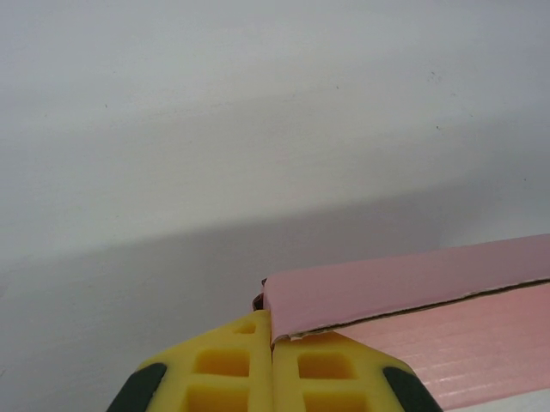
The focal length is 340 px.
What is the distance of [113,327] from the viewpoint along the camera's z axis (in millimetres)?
184

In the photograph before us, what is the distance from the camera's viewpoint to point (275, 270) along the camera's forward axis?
0.214 m

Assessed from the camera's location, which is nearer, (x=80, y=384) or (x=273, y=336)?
(x=273, y=336)

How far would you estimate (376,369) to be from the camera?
0.063 metres

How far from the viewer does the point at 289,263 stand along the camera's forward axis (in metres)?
0.217

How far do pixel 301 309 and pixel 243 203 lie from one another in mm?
157

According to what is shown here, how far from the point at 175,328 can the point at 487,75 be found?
386 millimetres

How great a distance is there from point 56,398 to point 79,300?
0.048 meters

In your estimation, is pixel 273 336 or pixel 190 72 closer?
pixel 273 336

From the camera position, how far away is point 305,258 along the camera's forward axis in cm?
22.1

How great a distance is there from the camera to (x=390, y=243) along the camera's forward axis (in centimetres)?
23.6

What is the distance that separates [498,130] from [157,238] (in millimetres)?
315

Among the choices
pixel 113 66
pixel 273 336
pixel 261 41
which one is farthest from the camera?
pixel 261 41

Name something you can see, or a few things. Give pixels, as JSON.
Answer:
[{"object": "box", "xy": [412, 287]}]

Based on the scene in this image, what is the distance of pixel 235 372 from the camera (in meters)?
0.073

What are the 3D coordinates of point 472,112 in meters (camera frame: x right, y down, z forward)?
(0.191, -0.089, 0.318)

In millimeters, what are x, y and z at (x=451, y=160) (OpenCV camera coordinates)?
(152, -39, 284)

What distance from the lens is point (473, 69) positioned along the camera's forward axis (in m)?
0.353
